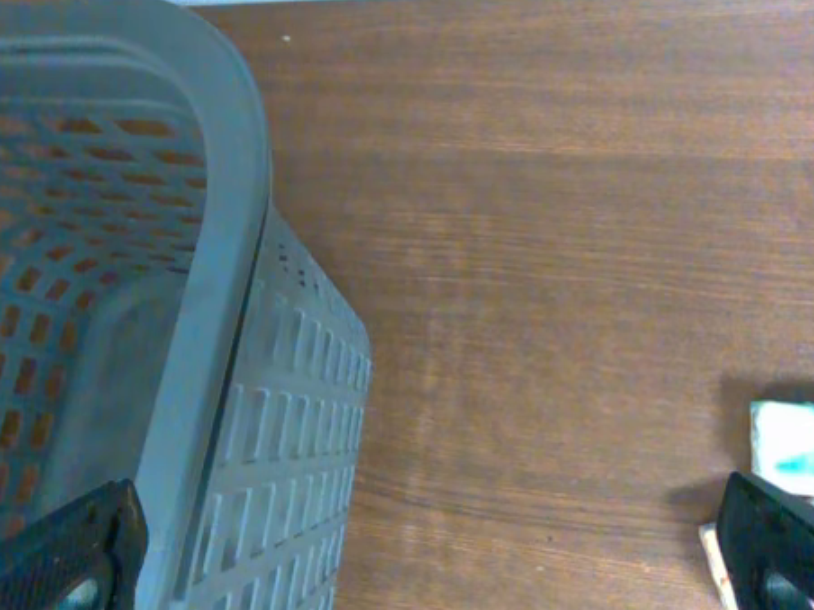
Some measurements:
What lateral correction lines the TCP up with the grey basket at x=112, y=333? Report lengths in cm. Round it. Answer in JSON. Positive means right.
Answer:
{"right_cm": -24}
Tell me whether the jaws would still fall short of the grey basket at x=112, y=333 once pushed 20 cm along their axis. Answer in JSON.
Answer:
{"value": true}
